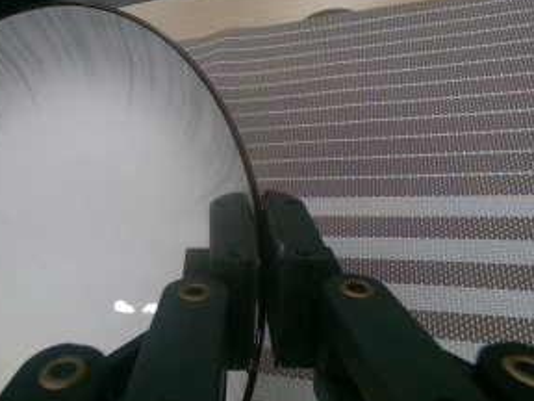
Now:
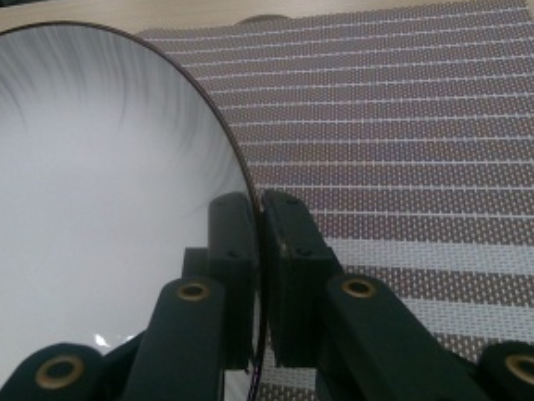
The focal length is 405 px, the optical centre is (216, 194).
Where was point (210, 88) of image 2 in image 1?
[288, 78]
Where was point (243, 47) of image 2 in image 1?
[313, 40]
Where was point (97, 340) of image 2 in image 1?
hidden
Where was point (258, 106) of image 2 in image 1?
[333, 92]
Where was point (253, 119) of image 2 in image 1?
[330, 103]
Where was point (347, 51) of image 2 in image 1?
[408, 38]
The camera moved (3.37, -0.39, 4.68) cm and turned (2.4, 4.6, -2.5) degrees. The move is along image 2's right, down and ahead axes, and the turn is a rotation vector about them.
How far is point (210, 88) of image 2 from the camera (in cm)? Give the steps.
Match in image 1: (288, 78)
Lens distortion: small
With the camera's turn undone = (288, 78) rotated by (-2.4, -4.6, 2.5) degrees = (259, 100)
Parallax in x = 259 - 210 = 49 px
Pixels from centre = 259 - 216 = 43 px
Depth = (focal length · move right - pixels from centre · move ahead) / parallax = (405 · 3.37 - 43 · 4.68) / 49 = (1364.85 - 201.24) / 49 = 1163.61 / 49 = 23.7 cm
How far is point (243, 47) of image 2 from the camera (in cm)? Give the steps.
Match in image 1: (313, 40)
Lens distortion: small
With the camera's turn undone = (313, 40) rotated by (-2.4, -4.6, 2.5) degrees = (284, 65)
Parallax in x = 284 - 243 = 41 px
Pixels from centre = 284 - 216 = 68 px
Depth = (focal length · move right - pixels from centre · move ahead) / parallax = (405 · 3.37 - 68 · 4.68) / 41 = (1364.85 - 318.24) / 41 = 1046.61 / 41 = 25.5 cm
